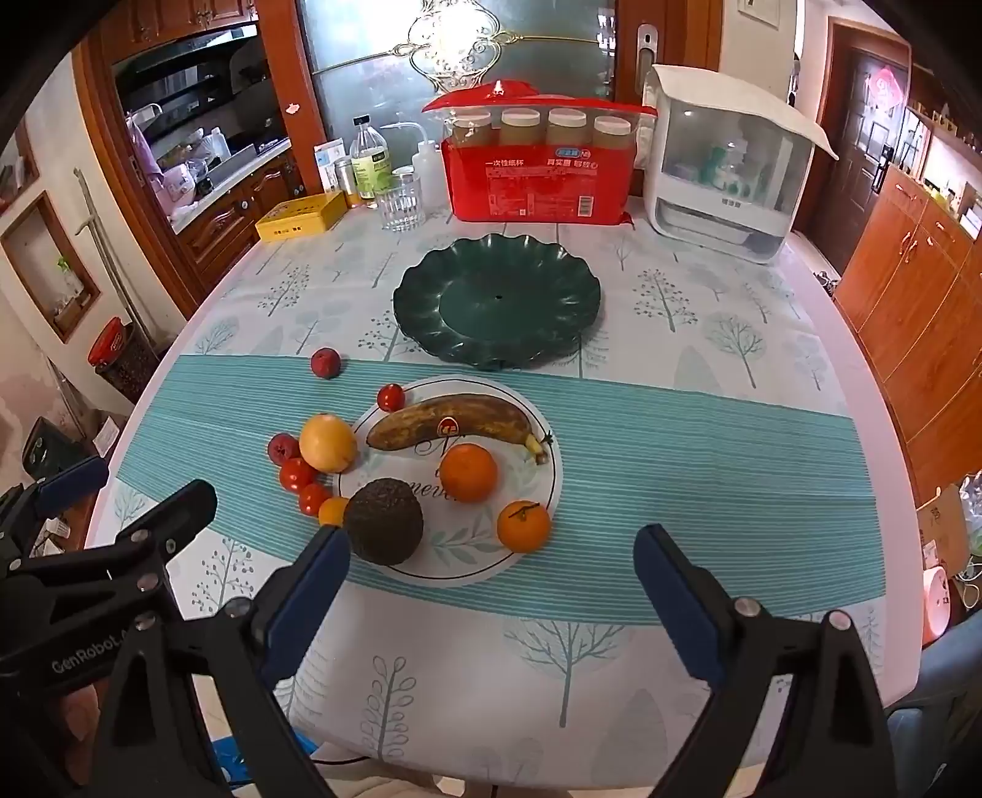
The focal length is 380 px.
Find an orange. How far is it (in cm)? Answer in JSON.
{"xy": [468, 469], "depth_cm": 28.4}
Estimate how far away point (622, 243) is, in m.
0.505
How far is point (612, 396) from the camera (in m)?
0.354
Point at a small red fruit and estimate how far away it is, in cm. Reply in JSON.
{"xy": [281, 447], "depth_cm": 31.4}
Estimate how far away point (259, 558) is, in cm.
28.1
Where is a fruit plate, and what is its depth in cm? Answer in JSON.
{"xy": [496, 300], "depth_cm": 42.9}
